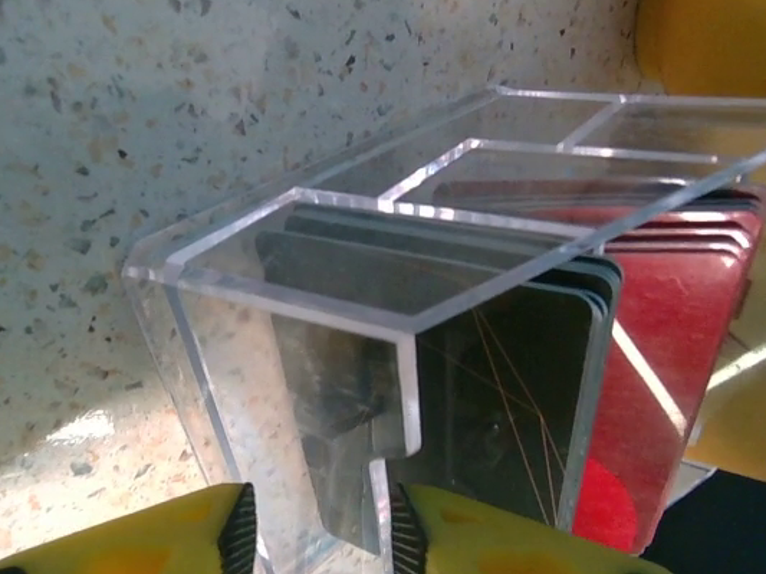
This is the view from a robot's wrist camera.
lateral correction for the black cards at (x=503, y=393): right
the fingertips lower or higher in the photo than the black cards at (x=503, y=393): lower
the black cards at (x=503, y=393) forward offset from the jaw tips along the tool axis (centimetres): 0.7
